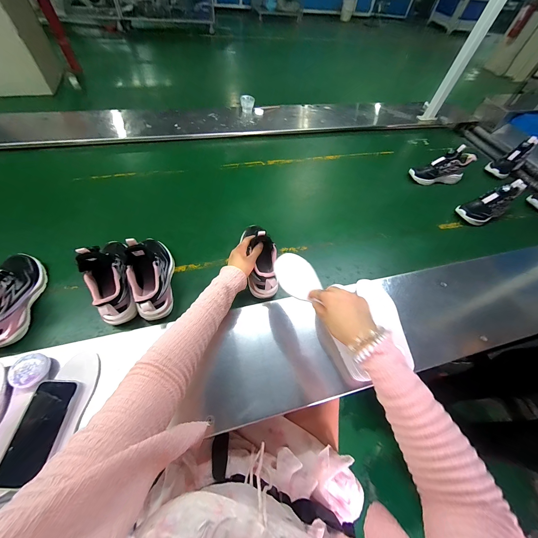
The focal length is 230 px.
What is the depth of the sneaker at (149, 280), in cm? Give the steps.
Edge pixels: (149, 238), (151, 321)
Actual size across the line of sight ≈ 19.2 cm
Size in pixels = sqrt((151 - 149)^2 + (321 - 238)^2) = 83 px
Distance from the camera = focal length * actual size / size in pixels = 230 * 19.2 / 83 = 53.2 cm
